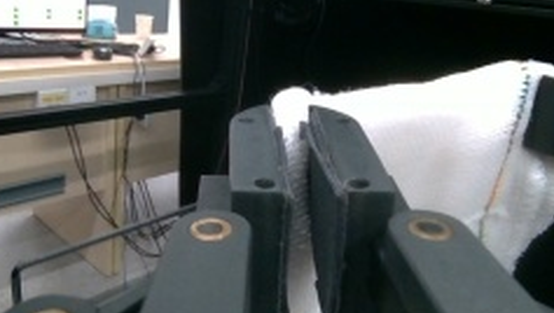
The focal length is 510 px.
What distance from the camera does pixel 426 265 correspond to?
0.065 metres

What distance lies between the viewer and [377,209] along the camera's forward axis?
0.080m

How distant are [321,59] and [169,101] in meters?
0.441

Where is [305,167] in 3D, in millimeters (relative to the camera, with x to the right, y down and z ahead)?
(5, 2, 101)

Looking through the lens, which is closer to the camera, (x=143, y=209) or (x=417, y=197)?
(x=417, y=197)

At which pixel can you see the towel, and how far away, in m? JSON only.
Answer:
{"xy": [431, 145], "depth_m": 0.135}

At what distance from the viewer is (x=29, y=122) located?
0.996 metres

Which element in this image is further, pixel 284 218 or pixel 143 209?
pixel 143 209

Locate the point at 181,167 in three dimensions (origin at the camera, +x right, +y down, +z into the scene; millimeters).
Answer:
(-282, 30, 1474)

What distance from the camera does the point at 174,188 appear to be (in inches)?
77.33

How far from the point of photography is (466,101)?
0.145 metres

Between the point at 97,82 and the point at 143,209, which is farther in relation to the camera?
the point at 143,209

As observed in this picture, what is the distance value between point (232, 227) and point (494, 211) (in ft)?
0.392

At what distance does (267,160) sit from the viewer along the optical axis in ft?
0.291

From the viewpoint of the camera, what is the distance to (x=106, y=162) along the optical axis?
155.7 centimetres

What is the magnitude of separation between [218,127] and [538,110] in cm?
129.9

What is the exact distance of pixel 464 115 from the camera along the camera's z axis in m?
0.143

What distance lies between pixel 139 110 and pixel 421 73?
681 mm
